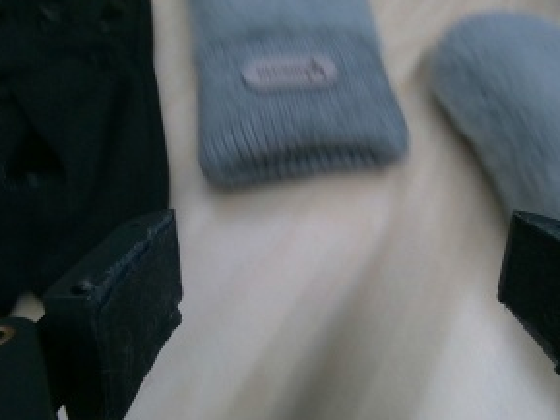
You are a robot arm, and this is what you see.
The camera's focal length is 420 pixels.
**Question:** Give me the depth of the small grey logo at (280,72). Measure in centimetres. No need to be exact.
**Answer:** The camera is 17 cm from the small grey logo at (280,72).

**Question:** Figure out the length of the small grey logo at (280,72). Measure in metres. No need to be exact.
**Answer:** Probably 0.04 m.

